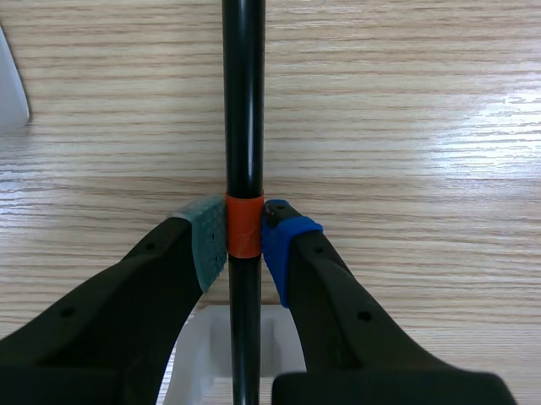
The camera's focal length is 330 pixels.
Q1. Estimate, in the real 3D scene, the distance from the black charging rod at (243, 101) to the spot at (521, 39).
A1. Approx. 3.8 inches

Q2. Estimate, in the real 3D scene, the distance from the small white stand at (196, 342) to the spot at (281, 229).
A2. Approx. 3.3 inches

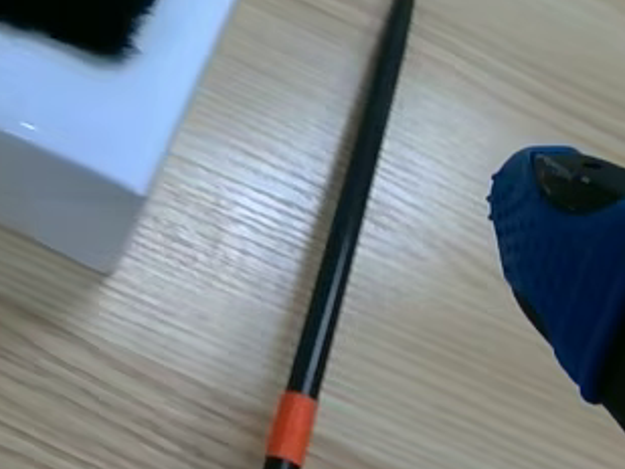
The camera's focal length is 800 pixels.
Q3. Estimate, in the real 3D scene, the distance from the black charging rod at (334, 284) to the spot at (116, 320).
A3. Approx. 3.0 inches

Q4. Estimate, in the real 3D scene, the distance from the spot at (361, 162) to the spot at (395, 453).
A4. Approx. 4.1 inches

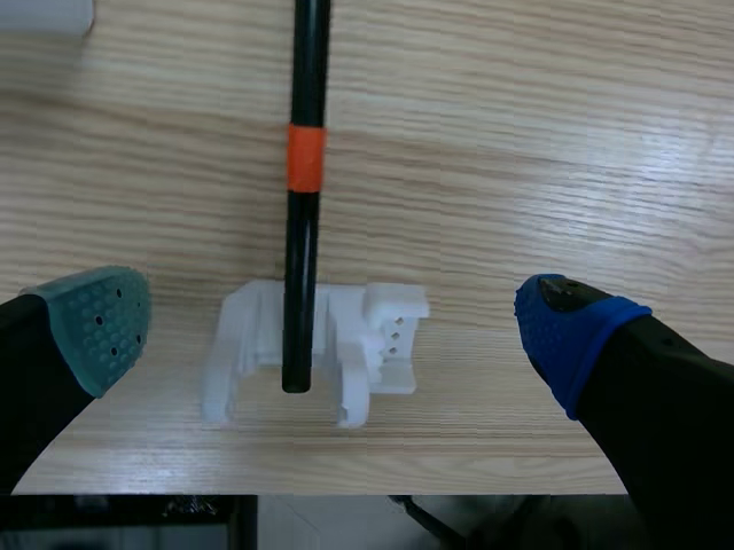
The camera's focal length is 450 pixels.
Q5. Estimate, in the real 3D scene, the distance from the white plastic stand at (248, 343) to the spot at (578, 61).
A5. Approx. 6.5 inches

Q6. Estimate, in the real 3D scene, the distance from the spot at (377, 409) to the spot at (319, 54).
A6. Approx. 6.7 inches

